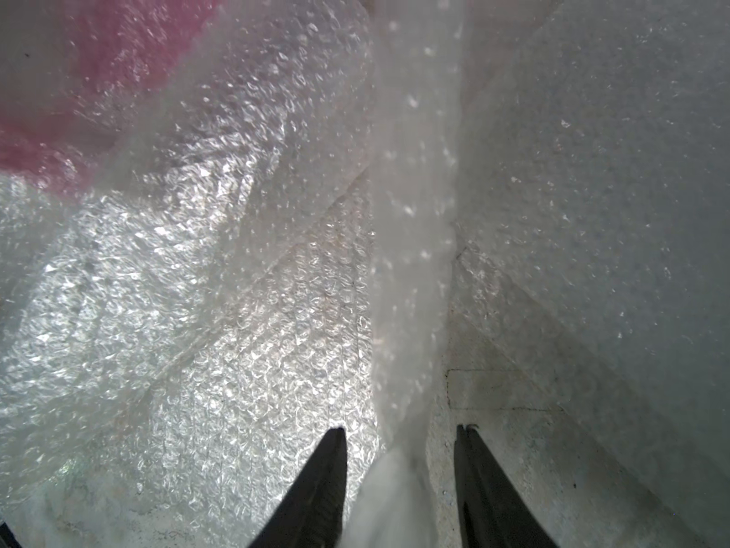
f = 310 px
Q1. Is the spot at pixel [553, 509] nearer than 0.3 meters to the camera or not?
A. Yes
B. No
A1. A

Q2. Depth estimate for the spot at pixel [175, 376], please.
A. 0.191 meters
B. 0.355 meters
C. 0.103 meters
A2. A

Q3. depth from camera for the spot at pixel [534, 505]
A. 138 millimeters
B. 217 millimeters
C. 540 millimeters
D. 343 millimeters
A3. A

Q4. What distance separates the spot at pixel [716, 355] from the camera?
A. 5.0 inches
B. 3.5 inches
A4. A

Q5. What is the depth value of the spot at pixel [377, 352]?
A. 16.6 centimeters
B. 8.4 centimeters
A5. A

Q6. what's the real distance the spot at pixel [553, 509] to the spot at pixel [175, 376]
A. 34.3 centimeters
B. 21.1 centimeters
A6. B

